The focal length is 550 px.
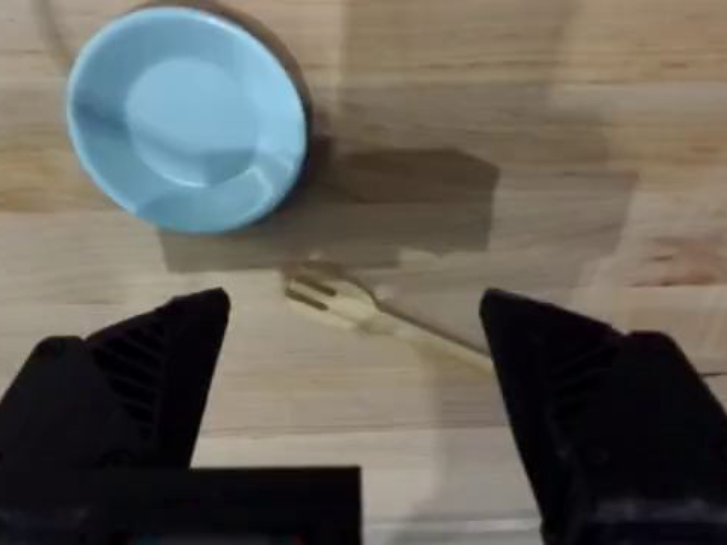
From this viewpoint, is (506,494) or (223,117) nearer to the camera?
(223,117)

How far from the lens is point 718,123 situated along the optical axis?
0.683 ft

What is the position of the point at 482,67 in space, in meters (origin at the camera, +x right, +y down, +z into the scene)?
(0.041, -0.071, 0.190)

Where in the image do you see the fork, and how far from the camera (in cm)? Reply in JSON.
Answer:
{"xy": [382, 309], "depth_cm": 24.8}

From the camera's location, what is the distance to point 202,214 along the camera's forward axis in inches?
8.12

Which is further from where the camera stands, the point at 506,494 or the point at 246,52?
the point at 506,494

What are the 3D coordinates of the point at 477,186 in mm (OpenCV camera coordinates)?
(44, -33, 216)

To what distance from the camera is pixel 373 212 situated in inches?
8.64

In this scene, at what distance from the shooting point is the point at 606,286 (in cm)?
24.8

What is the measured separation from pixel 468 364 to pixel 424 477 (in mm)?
90

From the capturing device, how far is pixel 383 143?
0.203 meters

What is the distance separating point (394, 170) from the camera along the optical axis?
210 mm

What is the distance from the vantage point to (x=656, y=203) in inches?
8.90

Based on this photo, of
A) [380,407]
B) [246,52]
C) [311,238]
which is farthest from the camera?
[380,407]

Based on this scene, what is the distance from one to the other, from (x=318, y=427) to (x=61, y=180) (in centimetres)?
17.0

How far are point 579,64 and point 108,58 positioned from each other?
157 mm

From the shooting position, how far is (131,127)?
0.612 feet

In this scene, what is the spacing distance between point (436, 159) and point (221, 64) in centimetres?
8.4
